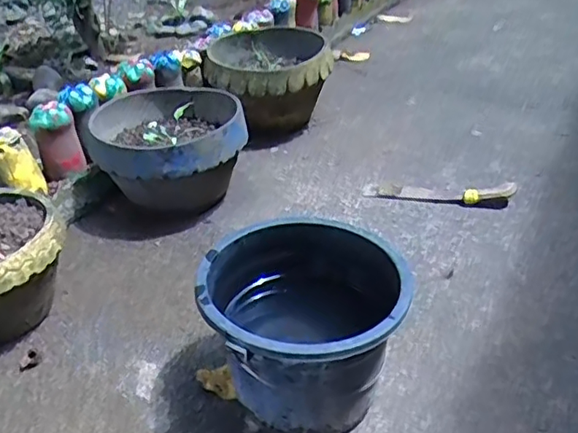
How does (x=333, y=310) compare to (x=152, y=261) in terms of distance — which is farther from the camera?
(x=152, y=261)

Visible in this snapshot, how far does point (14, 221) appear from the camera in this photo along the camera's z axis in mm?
966

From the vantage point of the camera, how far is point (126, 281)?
42.40 inches

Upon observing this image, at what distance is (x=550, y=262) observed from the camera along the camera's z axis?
1087mm

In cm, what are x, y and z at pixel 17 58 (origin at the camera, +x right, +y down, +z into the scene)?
(-105.7, -61.5, 225.1)

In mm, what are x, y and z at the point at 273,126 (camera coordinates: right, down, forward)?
(-43, -248, 1593)

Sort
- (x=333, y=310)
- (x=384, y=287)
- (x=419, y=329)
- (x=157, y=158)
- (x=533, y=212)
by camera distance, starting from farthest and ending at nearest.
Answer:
(x=533, y=212) > (x=157, y=158) > (x=419, y=329) > (x=333, y=310) > (x=384, y=287)

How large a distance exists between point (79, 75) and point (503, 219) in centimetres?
153.5

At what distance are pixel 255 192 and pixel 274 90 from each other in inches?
10.64

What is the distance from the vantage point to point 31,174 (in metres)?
1.251

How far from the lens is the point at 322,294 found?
0.863 metres

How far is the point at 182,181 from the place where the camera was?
3.752 ft

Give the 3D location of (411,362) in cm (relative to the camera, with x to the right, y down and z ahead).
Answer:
(19.0, 22.6, 89.4)

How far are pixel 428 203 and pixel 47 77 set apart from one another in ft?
4.435

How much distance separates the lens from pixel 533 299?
1.005 m

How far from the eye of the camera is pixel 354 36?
7.565 ft

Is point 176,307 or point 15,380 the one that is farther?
point 176,307

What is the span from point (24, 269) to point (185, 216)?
40.7 cm

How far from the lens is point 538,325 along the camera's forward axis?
3.087 feet

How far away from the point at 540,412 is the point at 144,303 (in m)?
0.657

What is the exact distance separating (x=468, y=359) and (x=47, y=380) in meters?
0.647

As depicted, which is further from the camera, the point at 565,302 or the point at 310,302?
the point at 565,302

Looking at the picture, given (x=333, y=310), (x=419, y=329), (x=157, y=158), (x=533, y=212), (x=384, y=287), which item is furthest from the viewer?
(x=533, y=212)
